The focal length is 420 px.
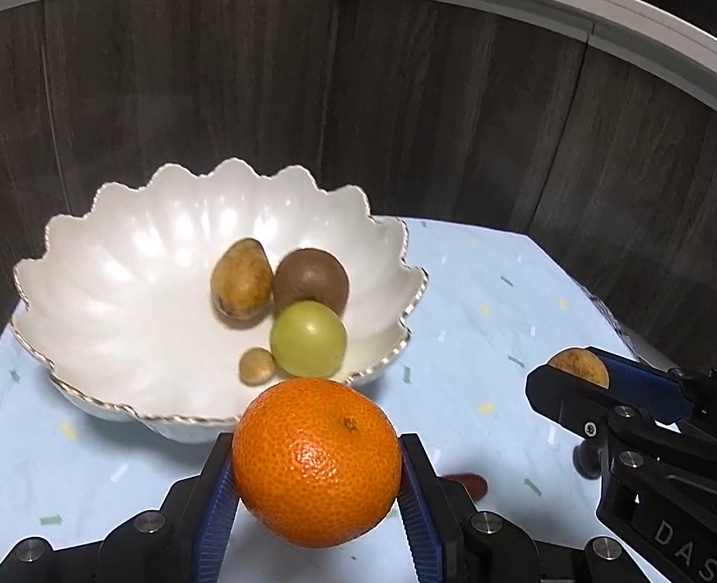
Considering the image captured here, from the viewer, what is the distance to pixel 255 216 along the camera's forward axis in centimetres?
37.7

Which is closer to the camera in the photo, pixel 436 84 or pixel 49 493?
pixel 49 493

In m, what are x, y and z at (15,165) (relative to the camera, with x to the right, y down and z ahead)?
(-0.368, -0.154, 0.328)

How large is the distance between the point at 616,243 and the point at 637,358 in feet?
0.527

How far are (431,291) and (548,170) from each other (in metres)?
0.256

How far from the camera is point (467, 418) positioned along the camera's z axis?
273mm

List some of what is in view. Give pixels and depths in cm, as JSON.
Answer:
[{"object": "green round fruit", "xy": [307, 339], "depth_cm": 24.3}, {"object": "pale blue tablecloth", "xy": [486, 311], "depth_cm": 36.8}, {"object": "white scalloped bowl", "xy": [132, 284], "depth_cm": 30.8}, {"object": "tiny tan fruit", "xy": [256, 365], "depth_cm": 24.9}, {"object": "brown kiwi", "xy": [310, 280], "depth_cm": 27.9}, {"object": "tan oval fruit", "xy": [242, 278], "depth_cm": 27.8}]

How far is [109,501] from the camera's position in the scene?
0.589 feet

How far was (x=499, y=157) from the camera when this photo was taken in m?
0.516

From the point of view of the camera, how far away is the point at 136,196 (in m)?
0.328

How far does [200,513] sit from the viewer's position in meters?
0.075

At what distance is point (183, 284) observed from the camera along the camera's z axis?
325 millimetres

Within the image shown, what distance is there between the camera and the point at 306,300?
27.6 centimetres

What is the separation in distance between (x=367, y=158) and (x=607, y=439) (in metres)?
0.623

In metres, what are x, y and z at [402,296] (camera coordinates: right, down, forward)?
(0.030, 0.003, 0.278)

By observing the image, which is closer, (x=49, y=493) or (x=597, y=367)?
(x=597, y=367)

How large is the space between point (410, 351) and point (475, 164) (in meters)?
0.342

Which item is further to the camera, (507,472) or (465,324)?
(465,324)
